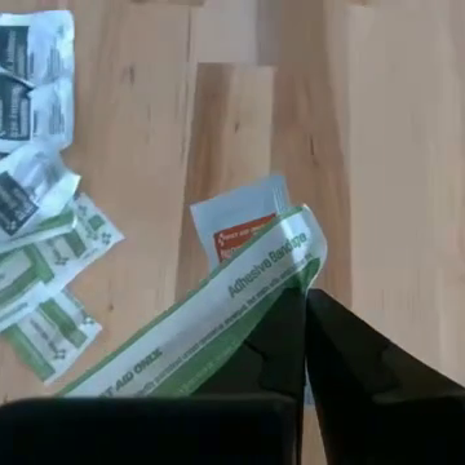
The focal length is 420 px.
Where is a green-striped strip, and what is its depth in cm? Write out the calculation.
Location: (52, 310)
Opposite edges: (45, 302), (83, 343)
Apparent size = √((83 - 45)² + (343 - 302)²) = 56 px
Physical size ≈ 2.7 cm
Distance = focal length · physical size / apparent size = 420 · 2.7 / 56 = 20.2 cm
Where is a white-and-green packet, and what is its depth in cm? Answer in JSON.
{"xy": [187, 342], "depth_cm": 10.8}
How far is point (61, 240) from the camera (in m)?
0.206
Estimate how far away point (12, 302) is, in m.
0.198
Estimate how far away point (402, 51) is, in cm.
24.8
